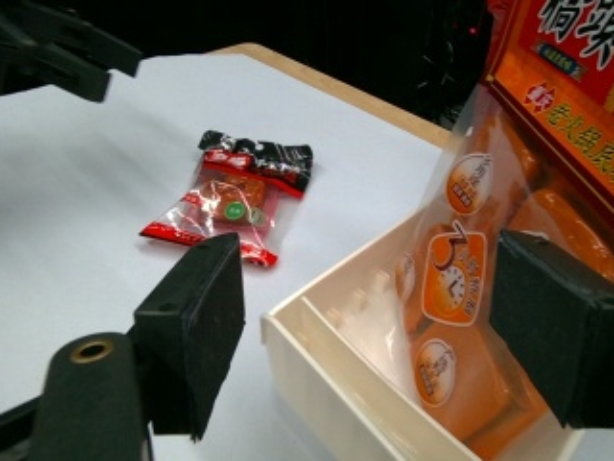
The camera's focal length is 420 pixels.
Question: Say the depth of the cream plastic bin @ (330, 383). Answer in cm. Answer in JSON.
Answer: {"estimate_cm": 16.7}

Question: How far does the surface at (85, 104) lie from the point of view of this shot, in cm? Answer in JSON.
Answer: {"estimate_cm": 51.5}

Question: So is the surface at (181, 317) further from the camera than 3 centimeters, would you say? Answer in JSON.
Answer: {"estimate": true}

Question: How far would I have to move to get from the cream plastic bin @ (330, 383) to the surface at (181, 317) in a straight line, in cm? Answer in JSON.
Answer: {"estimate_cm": 11.5}

